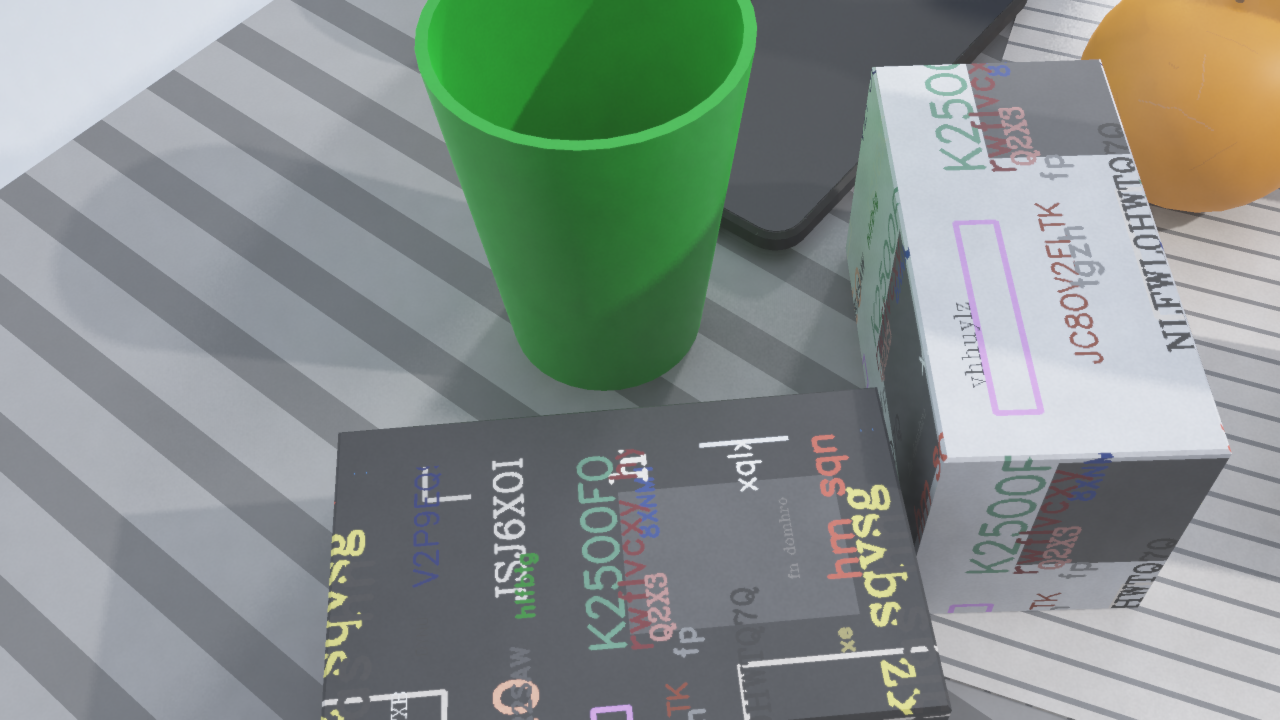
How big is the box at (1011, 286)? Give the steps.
Physical span ≈ 14.5 cm
Edge pixels: (949, 65), (1101, 608)
Apparent span = √((1101 − 949)² + (608 − 65)²) = 564 px
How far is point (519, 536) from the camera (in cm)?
28.9
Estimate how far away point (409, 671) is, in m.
0.271
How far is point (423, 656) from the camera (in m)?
0.273
